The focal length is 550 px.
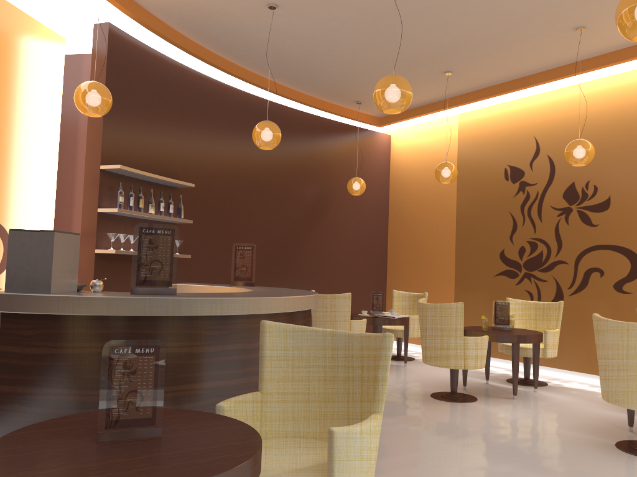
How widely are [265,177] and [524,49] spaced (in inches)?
152

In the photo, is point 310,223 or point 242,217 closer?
point 242,217

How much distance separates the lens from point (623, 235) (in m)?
6.73

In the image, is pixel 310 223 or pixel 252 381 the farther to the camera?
pixel 310 223

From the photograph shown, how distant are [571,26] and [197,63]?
14.5 ft

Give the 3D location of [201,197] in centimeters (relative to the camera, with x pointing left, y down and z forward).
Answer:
(152, -53, 720)

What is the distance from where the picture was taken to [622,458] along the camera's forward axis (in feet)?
13.1

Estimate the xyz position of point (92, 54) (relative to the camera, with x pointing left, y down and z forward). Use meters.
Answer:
(2.38, -1.94, 5.82)

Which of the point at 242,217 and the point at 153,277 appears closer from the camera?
the point at 153,277

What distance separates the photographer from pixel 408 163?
9676 millimetres

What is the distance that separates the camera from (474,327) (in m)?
6.45

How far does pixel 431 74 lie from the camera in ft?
24.7

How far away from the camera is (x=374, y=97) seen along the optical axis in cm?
418

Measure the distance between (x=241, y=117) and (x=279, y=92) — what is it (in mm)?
738

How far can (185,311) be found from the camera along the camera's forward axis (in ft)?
9.92

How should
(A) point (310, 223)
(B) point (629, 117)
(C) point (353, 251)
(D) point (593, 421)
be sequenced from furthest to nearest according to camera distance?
(C) point (353, 251), (A) point (310, 223), (B) point (629, 117), (D) point (593, 421)

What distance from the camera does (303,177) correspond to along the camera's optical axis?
8.73 meters

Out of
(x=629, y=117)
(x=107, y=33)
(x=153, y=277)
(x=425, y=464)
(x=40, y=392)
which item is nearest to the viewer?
(x=40, y=392)

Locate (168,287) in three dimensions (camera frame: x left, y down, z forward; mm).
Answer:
(879, 289, 3229)

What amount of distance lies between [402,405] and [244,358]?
8.45 feet

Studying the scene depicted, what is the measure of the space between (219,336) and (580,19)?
5076 millimetres

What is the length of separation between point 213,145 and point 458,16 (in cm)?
346

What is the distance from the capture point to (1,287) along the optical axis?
17.8ft
